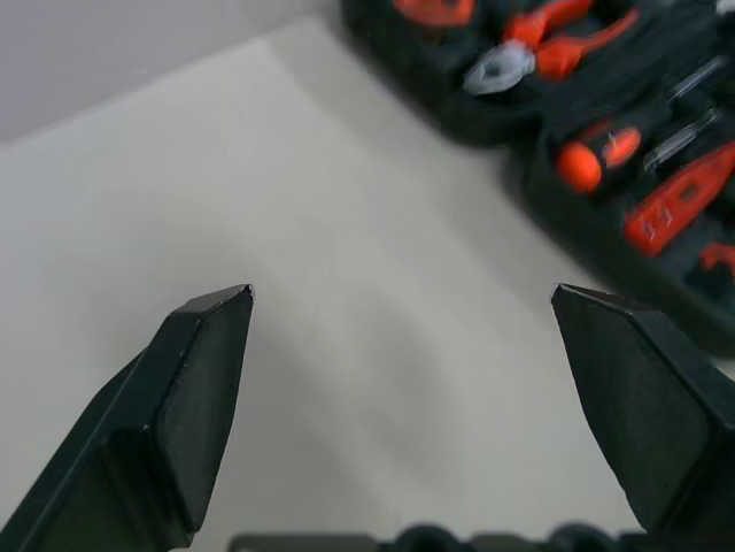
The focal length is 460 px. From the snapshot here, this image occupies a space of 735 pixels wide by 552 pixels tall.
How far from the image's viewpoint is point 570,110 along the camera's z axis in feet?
0.668

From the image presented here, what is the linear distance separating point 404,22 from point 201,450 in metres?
0.215

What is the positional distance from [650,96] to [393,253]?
6.25 inches

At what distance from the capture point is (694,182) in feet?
0.658

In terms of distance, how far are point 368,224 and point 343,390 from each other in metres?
0.068

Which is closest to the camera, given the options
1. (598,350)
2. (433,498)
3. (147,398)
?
(147,398)

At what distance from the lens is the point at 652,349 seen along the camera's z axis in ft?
0.224

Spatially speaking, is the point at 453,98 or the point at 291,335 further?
the point at 453,98

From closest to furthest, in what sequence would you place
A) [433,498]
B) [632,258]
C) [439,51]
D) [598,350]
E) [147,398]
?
[147,398] < [598,350] < [433,498] < [632,258] < [439,51]

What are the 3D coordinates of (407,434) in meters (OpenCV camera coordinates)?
(0.013, 0.052, 0.152)

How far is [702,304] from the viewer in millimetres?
171

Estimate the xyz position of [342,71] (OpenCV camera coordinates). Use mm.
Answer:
(-12, -102, 223)

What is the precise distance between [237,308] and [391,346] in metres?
0.082

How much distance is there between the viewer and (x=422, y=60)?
21.4 centimetres

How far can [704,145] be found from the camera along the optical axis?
21.5 cm

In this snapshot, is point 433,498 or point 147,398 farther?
point 433,498

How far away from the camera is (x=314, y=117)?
0.684 ft

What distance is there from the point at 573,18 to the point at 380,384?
23.9 centimetres

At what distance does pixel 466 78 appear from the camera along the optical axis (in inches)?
8.36

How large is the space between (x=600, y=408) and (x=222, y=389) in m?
0.069

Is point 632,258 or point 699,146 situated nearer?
point 632,258

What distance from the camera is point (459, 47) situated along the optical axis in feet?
0.714

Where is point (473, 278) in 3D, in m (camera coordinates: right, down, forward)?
(0.042, 0.000, 0.180)
